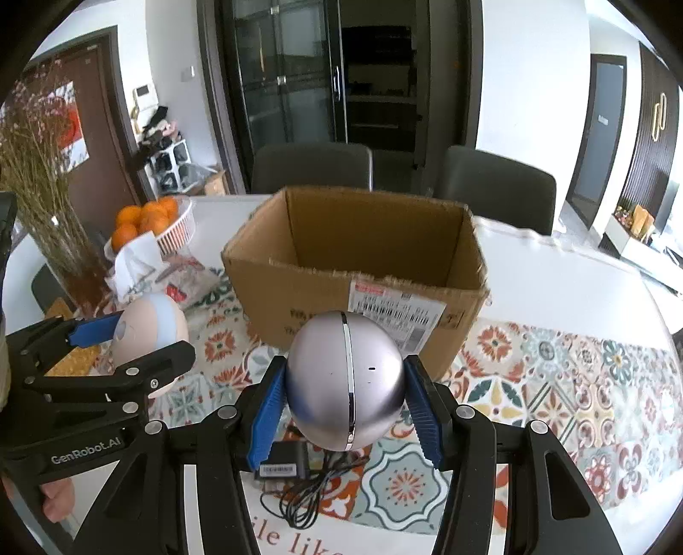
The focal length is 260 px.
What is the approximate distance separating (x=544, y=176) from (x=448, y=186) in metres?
0.312

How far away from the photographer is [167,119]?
4.298 feet

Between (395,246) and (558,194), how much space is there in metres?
1.445

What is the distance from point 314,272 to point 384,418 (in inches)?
5.37

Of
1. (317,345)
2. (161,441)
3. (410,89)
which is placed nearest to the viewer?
(161,441)

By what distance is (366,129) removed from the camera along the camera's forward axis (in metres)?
2.796

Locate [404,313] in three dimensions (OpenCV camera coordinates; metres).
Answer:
(0.048, 0.016, 0.210)

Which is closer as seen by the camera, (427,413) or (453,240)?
(427,413)

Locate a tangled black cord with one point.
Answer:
[307, 495]

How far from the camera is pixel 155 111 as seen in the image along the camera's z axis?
1212mm

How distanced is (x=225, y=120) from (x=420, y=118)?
1243 millimetres

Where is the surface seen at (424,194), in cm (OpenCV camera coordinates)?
(51.9, -65.7, 159.3)

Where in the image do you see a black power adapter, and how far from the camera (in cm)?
(280, 462), 20.8 cm

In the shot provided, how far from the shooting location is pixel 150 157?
130.1cm

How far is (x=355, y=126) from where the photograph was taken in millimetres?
2802

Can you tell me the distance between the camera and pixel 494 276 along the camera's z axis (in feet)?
1.338

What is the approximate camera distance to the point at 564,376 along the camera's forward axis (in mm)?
264

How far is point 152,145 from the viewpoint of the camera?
1235 millimetres

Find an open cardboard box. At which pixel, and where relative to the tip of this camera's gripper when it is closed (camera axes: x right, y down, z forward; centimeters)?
(358, 255), offset (1.8, -9.0, 23.8)

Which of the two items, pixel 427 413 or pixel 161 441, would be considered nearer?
pixel 161 441
